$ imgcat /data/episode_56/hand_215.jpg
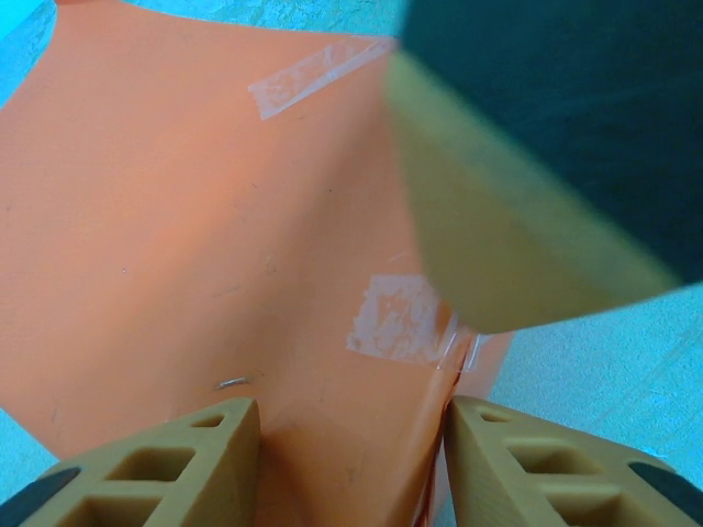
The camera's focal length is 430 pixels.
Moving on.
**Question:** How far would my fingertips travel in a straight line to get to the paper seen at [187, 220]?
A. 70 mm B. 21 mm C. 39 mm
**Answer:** A. 70 mm

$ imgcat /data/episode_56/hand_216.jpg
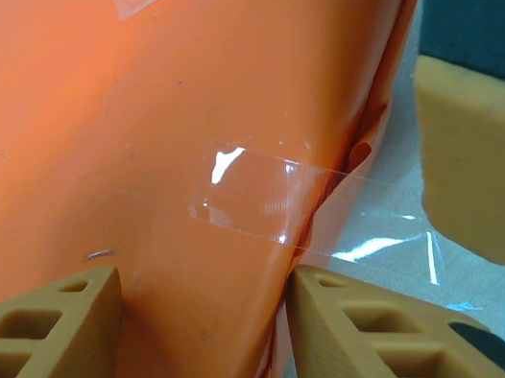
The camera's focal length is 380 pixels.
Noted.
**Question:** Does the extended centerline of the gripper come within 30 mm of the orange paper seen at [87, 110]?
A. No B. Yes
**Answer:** A. No

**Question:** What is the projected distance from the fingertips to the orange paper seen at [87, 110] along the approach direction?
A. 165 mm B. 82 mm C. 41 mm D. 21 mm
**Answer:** C. 41 mm

